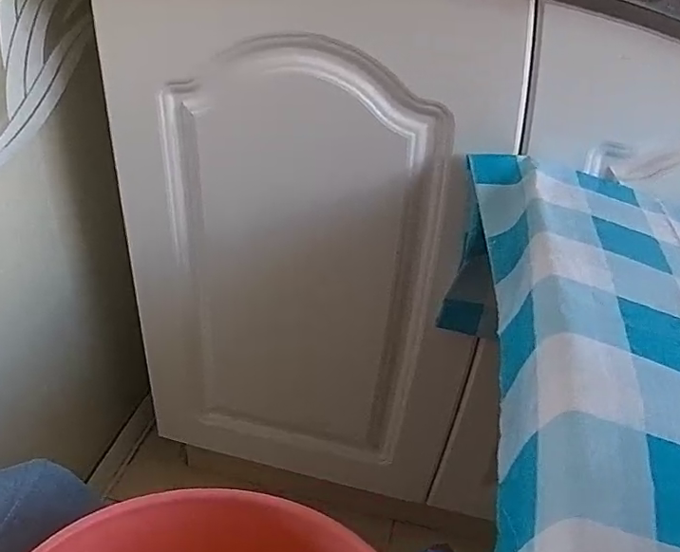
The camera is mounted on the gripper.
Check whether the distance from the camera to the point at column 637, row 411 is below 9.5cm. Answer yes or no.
no
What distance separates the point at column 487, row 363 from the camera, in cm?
about 61.6cm
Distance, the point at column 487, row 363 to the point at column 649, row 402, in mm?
about 377mm
